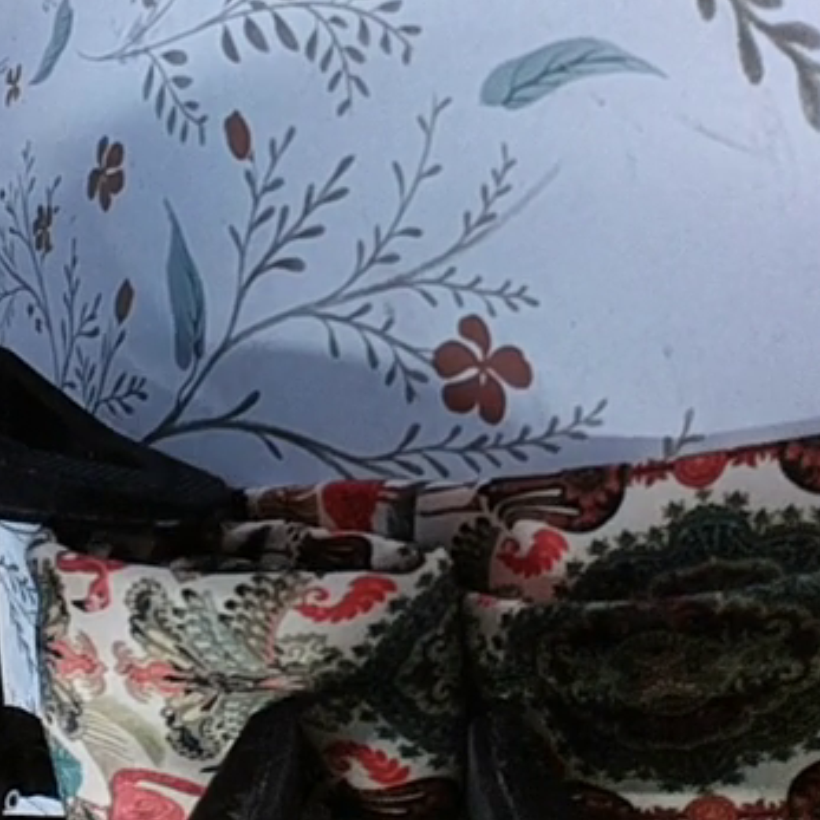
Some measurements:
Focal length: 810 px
can u tell if the fabric near <747, 643> is left or right of gripper Answer: right
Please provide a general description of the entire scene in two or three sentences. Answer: The upper part of the image shows a pale bluish surface decorated with branches, leaves and reddish-brown flowers. Below it lies folded fabric with an ornate pattern in red, dark green and cream. Dark parts, apparently belonging to a gripper, extend into view at the left and bottom edges.
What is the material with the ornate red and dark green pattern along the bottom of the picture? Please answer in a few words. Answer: Patterned fabric
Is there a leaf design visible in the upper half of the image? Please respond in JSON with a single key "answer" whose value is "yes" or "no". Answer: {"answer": "yes"}
